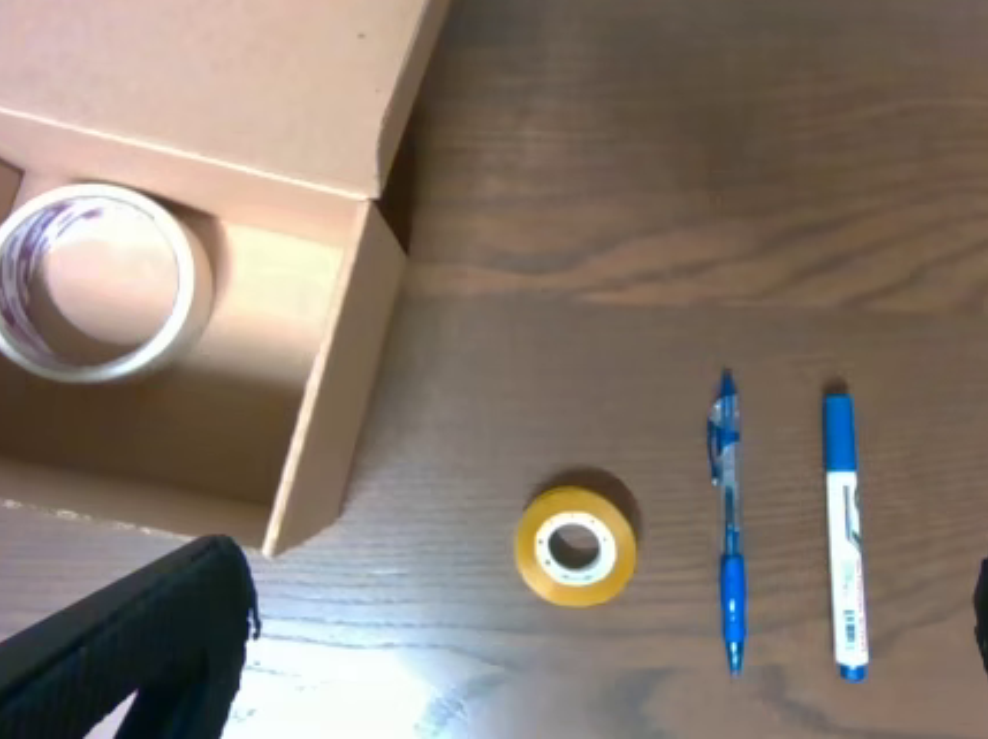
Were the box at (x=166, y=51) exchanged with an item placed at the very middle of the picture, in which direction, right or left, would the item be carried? Left
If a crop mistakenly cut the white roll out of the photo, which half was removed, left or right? Left
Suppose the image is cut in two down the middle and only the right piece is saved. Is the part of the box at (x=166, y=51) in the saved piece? No
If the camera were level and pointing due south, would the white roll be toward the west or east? East
